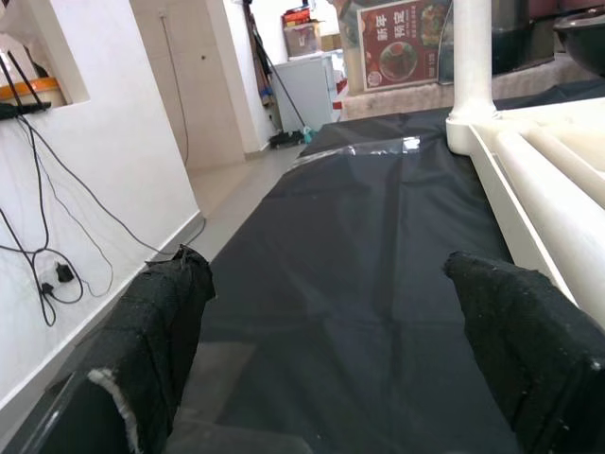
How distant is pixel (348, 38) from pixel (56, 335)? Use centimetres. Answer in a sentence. Measured in 3D, the distance from pixel (56, 335) to pixel (348, 38) is 135.1 cm.
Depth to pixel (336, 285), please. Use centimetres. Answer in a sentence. The depth of pixel (336, 285) is 23.7 cm.
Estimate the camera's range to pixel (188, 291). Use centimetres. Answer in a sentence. Pixel (188, 291) sits 8.5 cm from the camera.
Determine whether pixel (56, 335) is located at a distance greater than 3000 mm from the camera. No.
